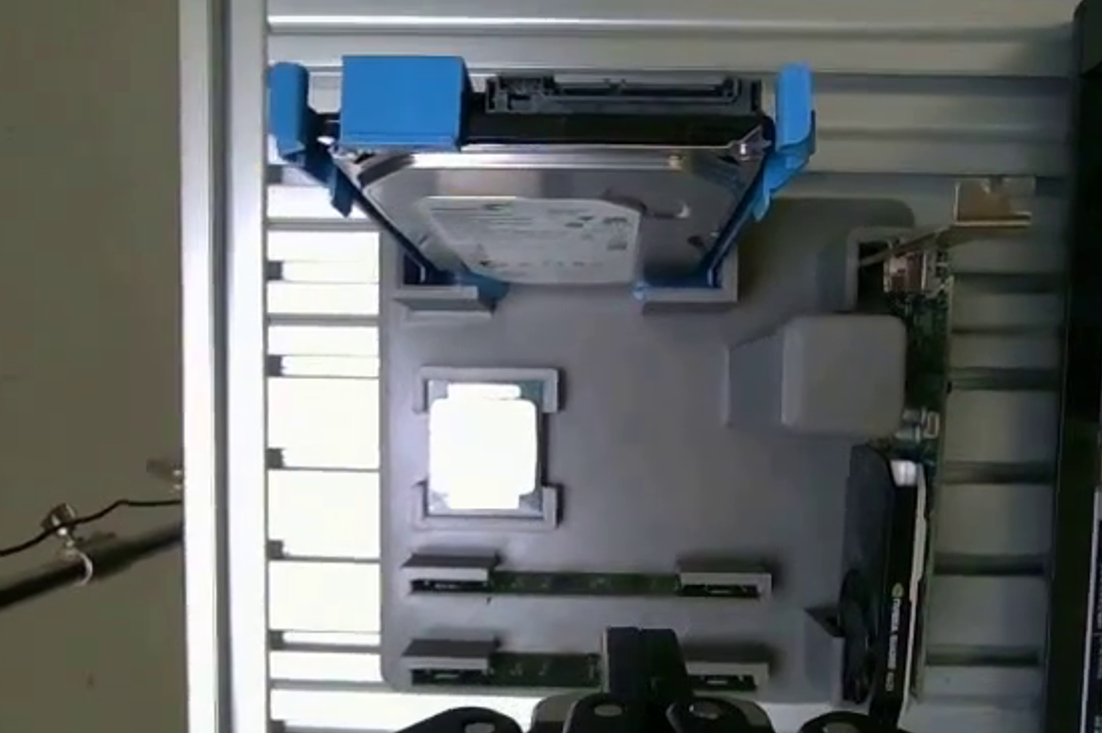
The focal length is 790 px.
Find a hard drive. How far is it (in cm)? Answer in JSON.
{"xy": [545, 183], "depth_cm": 19.0}
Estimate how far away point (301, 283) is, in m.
0.333
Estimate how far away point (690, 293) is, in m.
0.283
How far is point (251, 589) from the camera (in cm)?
34.1
